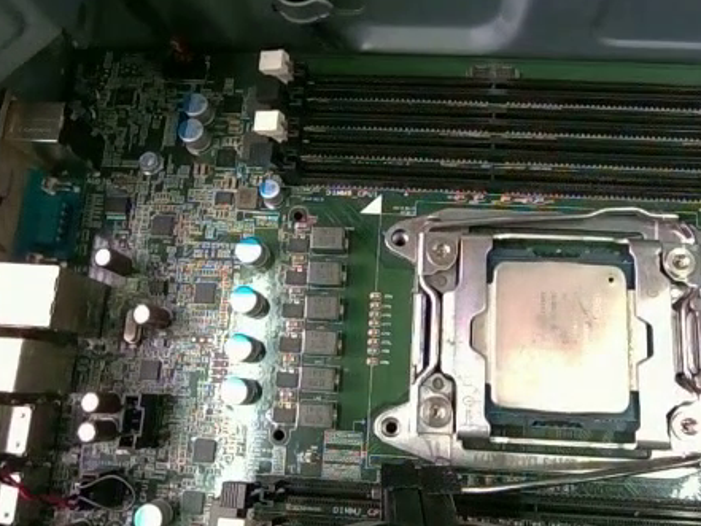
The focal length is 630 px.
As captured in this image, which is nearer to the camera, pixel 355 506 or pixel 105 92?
pixel 355 506

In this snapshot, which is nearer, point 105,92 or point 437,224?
point 437,224

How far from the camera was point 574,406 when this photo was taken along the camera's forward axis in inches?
6.73

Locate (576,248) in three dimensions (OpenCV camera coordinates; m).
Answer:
(0.068, -0.004, 0.186)

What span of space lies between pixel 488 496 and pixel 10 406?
0.440 ft

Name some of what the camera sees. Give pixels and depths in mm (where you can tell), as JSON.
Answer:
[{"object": "cpu cover", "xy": [560, 235], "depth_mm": 183}, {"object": "thin wire lever", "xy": [536, 483]}]

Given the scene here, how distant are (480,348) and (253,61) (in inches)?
4.74

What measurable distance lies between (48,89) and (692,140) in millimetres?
203

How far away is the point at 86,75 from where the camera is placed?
0.705 ft

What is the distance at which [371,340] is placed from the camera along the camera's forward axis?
187 millimetres

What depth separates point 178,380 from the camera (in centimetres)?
19.1

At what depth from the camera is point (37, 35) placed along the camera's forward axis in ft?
0.53

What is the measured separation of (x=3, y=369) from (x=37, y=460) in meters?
0.03

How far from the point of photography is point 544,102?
19.5cm

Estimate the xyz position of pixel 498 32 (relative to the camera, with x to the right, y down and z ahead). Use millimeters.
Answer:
(47, -73, 196)

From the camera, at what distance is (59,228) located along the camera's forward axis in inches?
7.76

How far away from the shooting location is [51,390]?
0.18m
